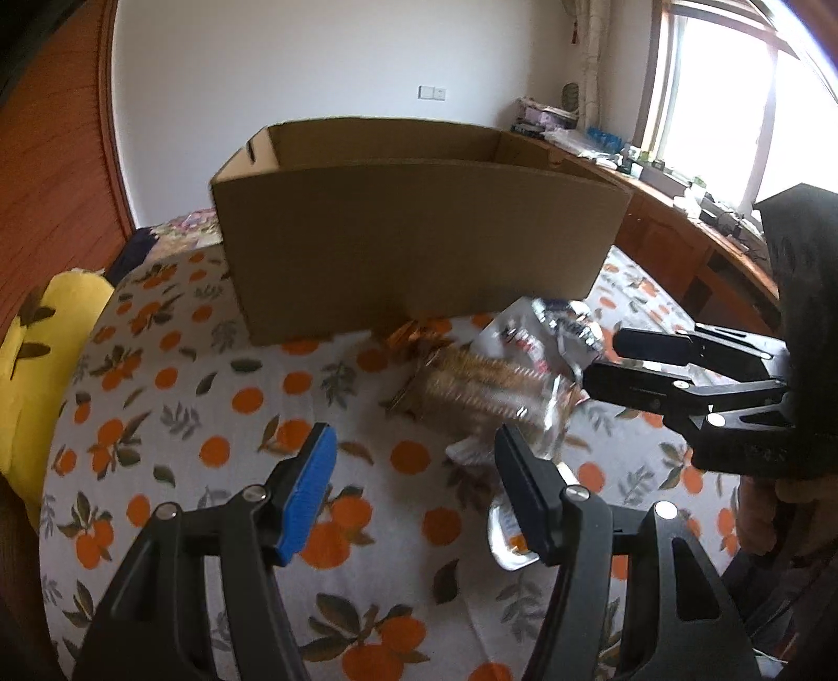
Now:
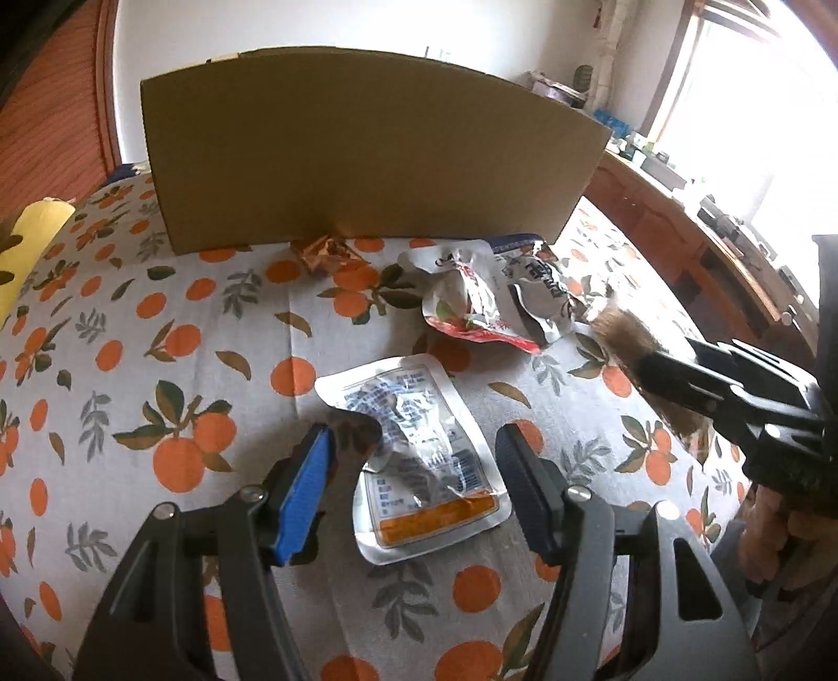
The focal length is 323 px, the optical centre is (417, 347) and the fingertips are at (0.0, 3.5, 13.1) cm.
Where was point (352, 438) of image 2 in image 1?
[469, 500]
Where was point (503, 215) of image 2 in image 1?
[545, 282]
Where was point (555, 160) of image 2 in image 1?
[587, 229]
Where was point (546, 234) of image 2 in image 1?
[581, 292]
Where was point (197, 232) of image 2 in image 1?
[280, 326]
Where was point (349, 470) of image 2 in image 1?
[471, 524]
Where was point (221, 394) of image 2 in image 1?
[350, 480]
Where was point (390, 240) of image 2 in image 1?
[455, 319]
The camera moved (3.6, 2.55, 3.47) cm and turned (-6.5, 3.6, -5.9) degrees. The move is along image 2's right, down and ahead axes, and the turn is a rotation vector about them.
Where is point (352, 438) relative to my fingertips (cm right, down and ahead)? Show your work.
In image 1: (469, 500)
Lens distortion: too large to triangulate
Depth by eye: about 12.7 cm
Right of the camera: about -2.7 cm
Down from the camera: about 3.7 cm
Offset = (right, down, depth) - fingertips = (-2.7, 3.7, 12.7) - (0.0, 3.5, 13.1) = (-2.7, 0.2, -0.4) cm
If I closed now, would that point be between the fingertips? maybe
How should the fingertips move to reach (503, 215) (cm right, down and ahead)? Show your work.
In image 1: (545, 282)
Lens distortion: too large to triangulate
Depth by eye: about 21.7 cm
Right of the camera: about 6.3 cm
Down from the camera: about -9.7 cm
Offset = (right, down, depth) - fingertips = (6.3, -9.7, 21.7) - (0.0, 3.5, 13.1) = (6.3, -13.2, 8.6) cm
If I closed now, would that point be between the fingertips? no
